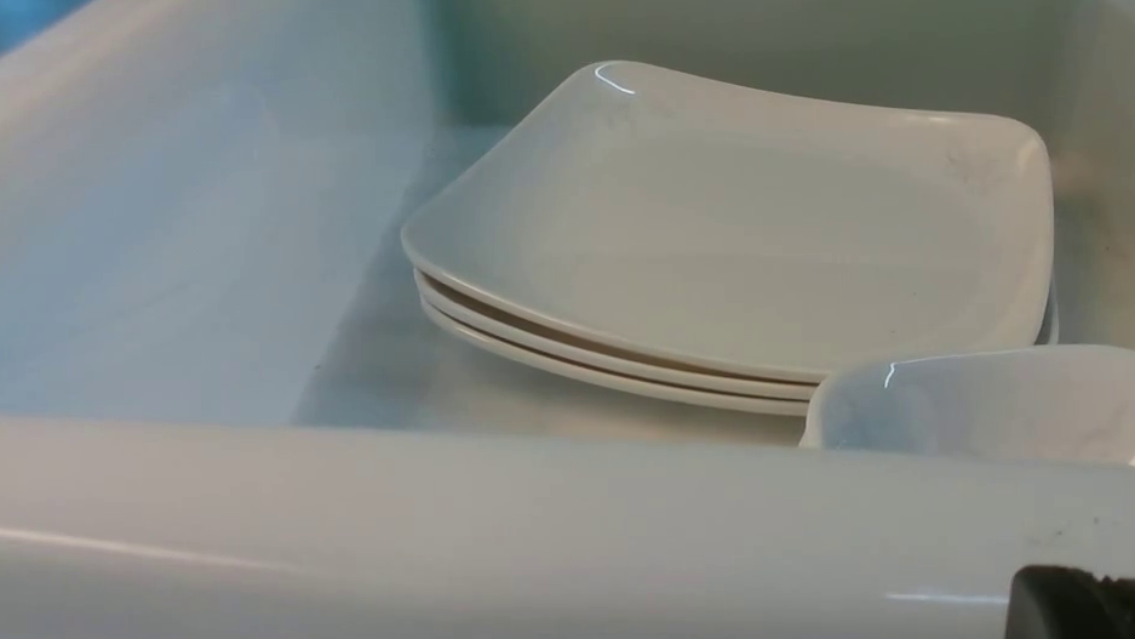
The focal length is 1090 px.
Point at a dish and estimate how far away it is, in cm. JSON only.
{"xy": [741, 232], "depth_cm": 42.1}
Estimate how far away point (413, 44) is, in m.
0.488
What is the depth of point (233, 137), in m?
0.319
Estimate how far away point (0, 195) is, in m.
0.220
